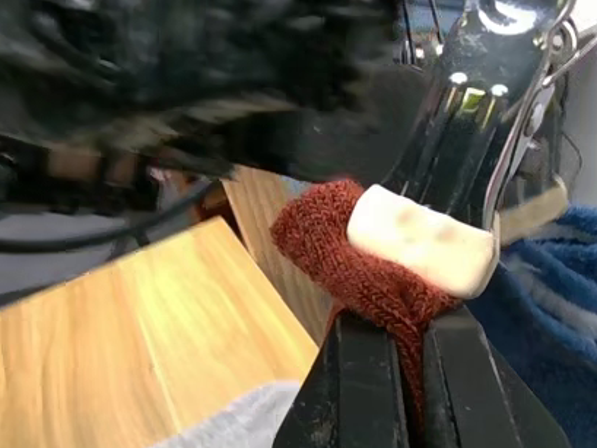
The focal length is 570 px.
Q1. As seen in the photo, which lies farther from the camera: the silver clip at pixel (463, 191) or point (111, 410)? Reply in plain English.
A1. Point (111, 410) is further away.

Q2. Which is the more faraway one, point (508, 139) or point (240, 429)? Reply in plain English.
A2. The farther one is point (240, 429).

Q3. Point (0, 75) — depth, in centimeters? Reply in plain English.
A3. The depth is 7.8 cm.

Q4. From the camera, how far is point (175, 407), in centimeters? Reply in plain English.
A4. Somewhere near 35.8 cm.

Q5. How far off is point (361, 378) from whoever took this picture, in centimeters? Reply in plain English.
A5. Close to 6.9 cm.

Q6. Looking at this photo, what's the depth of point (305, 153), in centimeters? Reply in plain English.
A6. Close to 11.5 cm.

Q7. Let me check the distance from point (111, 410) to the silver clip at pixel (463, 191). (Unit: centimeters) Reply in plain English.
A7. Just about 34.7 cm.

